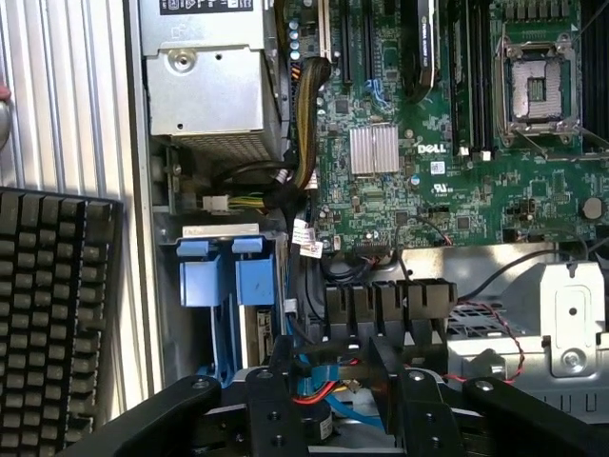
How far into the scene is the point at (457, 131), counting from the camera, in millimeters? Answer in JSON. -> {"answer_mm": 344}
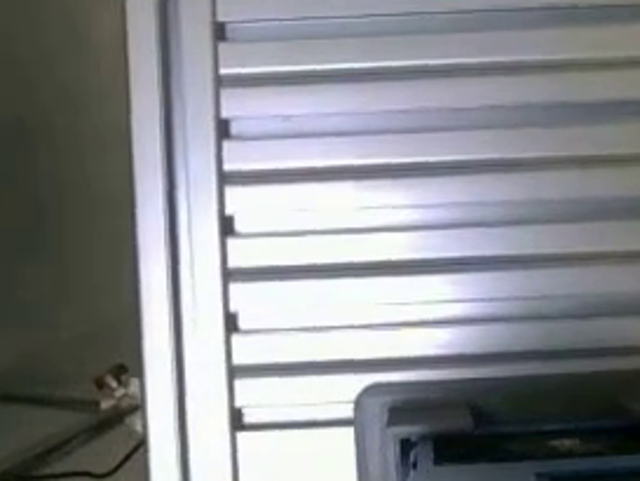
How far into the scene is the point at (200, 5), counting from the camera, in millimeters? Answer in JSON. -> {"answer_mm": 392}
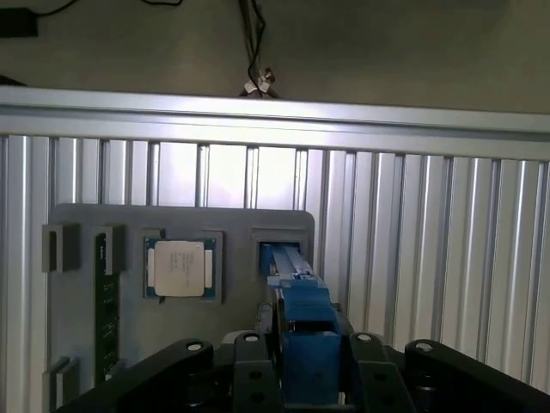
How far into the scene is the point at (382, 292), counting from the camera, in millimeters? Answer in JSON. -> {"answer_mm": 277}
